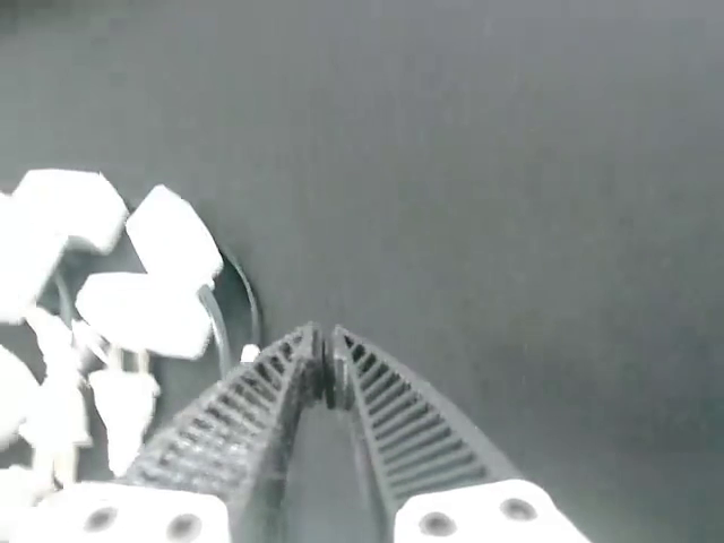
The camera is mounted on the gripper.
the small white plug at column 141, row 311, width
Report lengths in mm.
About 33 mm, judging by the image.

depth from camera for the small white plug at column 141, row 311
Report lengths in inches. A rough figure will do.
Its depth is about 9 in.

